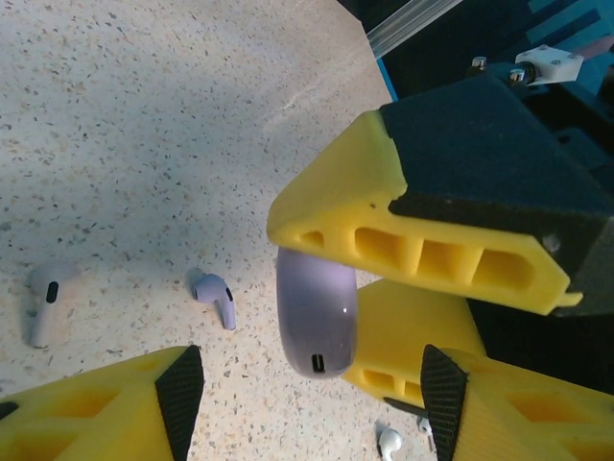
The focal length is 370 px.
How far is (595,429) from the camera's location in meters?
0.057

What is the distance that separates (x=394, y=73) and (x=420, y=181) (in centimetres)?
72.8

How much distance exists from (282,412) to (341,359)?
5.60 inches

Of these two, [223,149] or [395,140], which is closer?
[395,140]

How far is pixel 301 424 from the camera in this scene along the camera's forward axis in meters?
0.220

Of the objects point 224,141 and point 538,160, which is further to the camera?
point 224,141

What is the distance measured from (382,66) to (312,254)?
722 millimetres

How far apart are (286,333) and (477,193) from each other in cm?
5.4

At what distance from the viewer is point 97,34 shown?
0.686 feet

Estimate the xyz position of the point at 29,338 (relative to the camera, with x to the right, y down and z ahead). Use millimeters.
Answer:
(-102, 40, 135)

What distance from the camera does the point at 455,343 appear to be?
115 millimetres

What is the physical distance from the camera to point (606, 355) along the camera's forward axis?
0.289ft

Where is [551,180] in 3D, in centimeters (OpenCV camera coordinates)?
(4.2, -0.9, 6.3)

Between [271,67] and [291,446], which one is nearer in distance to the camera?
[291,446]

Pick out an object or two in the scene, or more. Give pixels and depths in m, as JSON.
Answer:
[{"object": "purple case", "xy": [317, 312], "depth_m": 0.087}]

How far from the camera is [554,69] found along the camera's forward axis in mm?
144

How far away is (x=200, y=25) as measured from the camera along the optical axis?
289mm

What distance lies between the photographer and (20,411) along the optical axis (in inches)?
2.42
